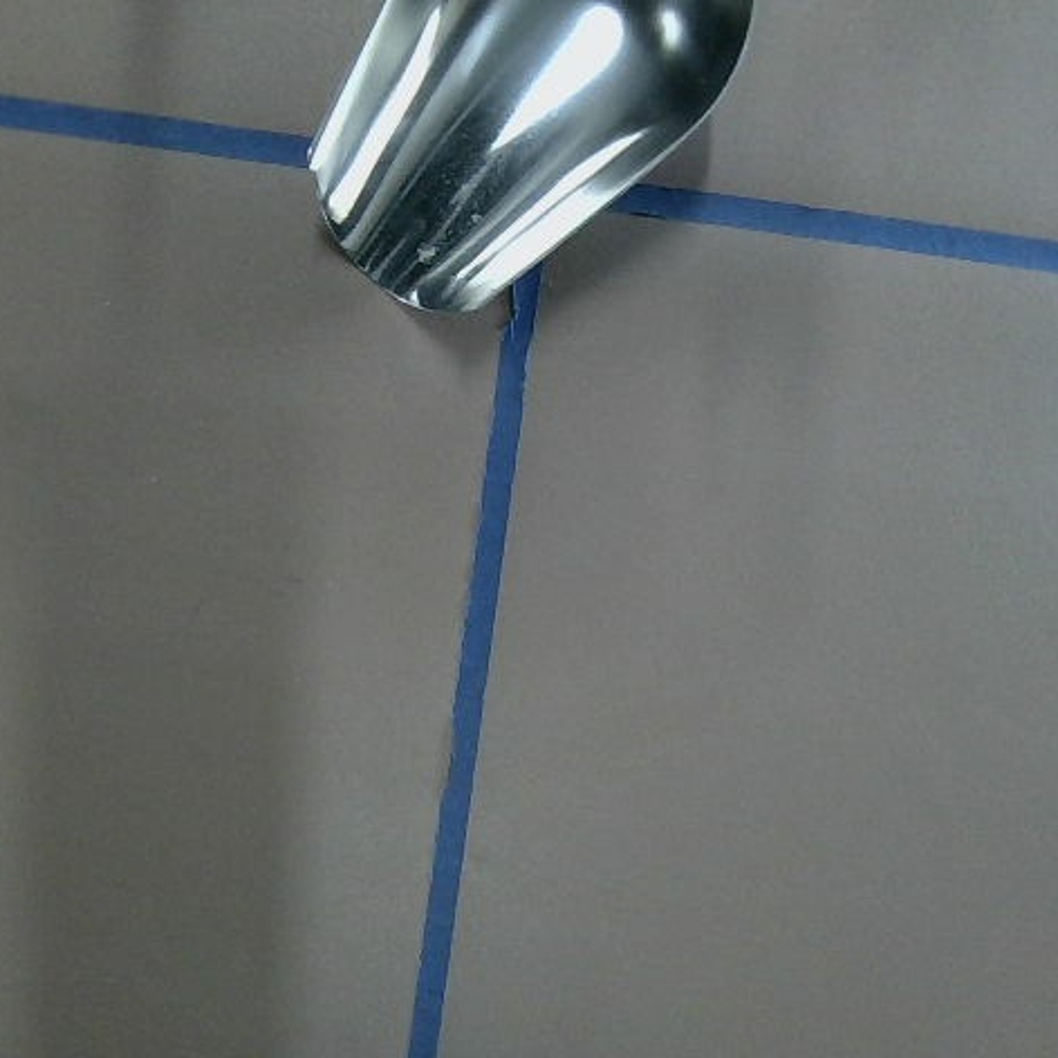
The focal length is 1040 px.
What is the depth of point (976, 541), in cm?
34.7
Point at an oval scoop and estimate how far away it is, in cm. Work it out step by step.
Pixel: (503, 106)
Opposite edges: (312, 146), (673, 146)
Size in pixels = 673 - 312 = 361 px
Actual size: about 11.0 cm
Depth = focal length * actual size / size in pixels = 1040 * 11.0 / 361 = 31.7 cm
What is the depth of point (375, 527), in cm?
34.1
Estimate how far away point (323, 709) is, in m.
0.346
